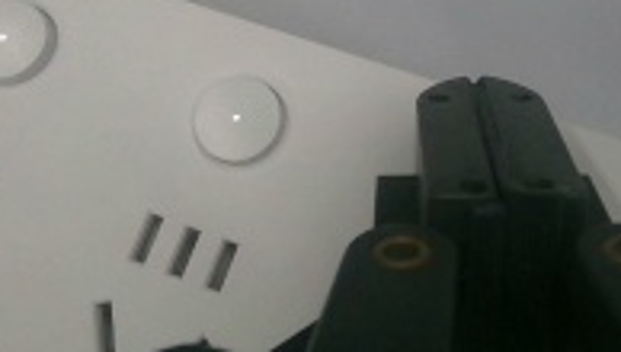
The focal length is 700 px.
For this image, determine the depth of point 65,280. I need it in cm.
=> 11.5
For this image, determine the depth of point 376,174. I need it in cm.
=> 11.0
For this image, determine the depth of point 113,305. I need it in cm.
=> 11.3
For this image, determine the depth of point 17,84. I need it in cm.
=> 12.2
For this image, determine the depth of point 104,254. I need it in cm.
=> 11.5
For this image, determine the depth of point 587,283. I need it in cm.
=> 6.5
